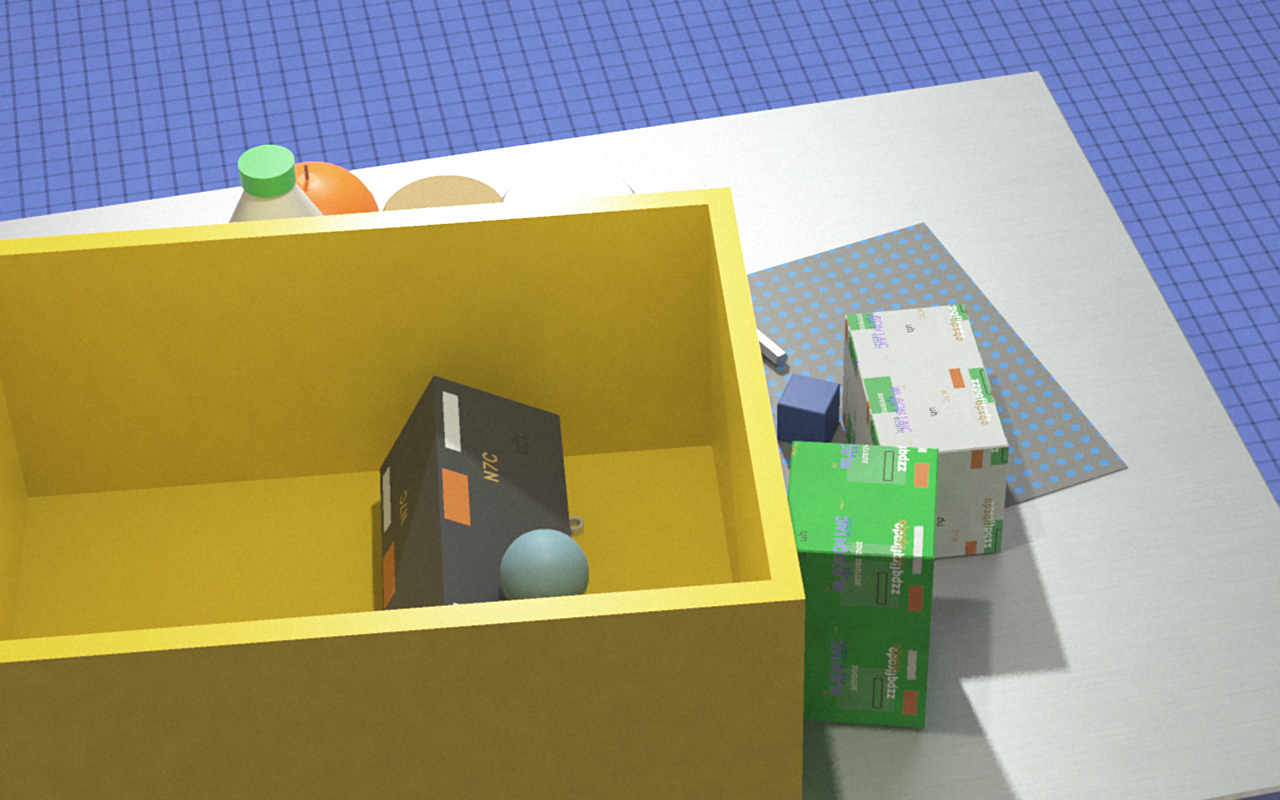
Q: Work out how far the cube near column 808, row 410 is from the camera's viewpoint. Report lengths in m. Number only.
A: 1.6
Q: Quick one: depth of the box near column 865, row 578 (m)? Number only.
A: 1.4
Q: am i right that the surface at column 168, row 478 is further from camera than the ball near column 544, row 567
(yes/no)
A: yes
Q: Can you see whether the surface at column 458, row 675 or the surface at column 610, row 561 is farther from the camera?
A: surface at column 610, row 561
